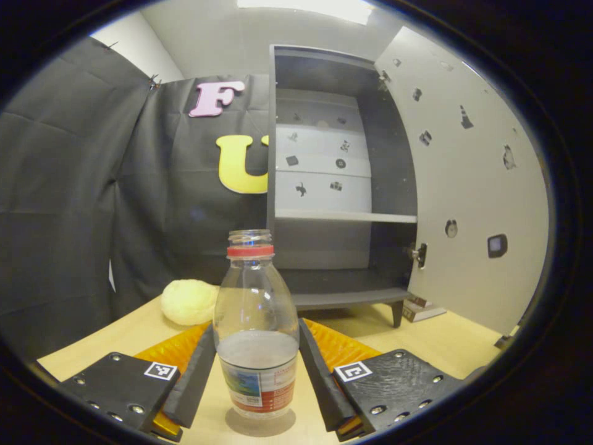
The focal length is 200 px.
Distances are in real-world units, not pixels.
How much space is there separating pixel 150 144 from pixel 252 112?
0.555 metres

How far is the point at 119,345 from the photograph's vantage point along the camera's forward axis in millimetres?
220

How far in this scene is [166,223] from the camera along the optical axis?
2.409ft

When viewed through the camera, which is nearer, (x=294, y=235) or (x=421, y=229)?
(x=421, y=229)

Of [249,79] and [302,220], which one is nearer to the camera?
[302,220]

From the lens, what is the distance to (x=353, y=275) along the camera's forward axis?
585mm

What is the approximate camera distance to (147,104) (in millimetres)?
709

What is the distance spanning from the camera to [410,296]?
1.327 ft

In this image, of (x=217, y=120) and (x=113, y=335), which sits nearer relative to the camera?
(x=113, y=335)

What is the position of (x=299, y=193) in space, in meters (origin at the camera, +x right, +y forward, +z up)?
(0.012, 0.698, 0.118)

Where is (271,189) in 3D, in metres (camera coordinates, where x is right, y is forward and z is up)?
(-0.048, 0.379, 0.074)

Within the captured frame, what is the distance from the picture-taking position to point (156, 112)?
2.401 feet

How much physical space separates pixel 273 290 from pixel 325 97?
93.3 cm

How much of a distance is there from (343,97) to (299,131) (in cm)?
33.5

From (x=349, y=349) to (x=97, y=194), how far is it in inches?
40.11

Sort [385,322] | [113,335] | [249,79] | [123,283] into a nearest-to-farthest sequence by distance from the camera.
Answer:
[113,335], [385,322], [123,283], [249,79]

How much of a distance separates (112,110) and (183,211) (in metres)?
0.772

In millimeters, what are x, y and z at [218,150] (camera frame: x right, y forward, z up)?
(-337, 787, 375)

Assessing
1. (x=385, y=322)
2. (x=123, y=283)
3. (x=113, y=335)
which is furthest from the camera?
(x=123, y=283)

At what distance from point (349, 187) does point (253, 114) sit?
63.9cm

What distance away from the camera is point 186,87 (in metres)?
0.778

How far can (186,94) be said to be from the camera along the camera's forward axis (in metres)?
0.778

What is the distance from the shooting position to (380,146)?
0.620 m
